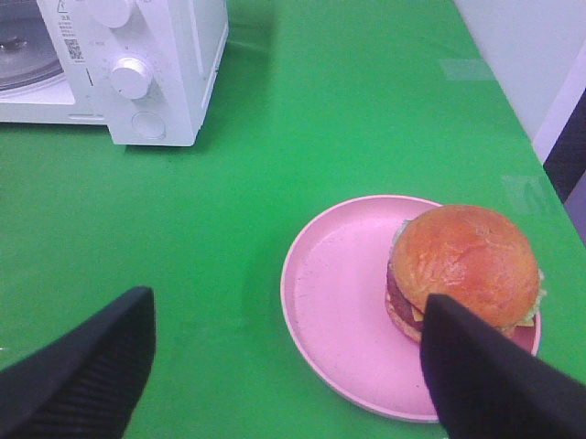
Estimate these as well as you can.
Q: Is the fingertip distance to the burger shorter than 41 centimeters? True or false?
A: true
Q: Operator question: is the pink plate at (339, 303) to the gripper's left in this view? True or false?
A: false
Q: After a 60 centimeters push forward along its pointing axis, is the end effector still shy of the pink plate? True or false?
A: false
